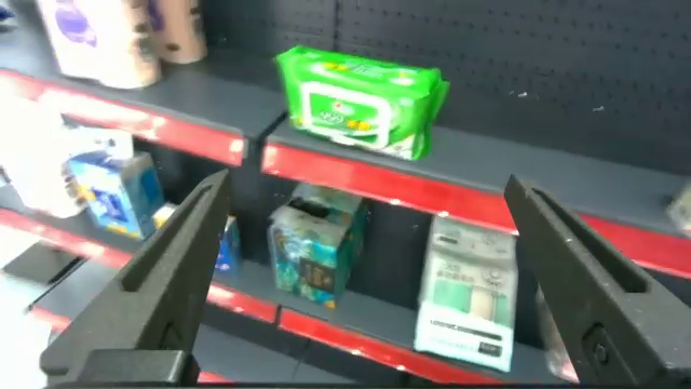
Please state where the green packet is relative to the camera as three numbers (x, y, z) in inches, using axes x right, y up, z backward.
(0.8, 4.4, -15.9)
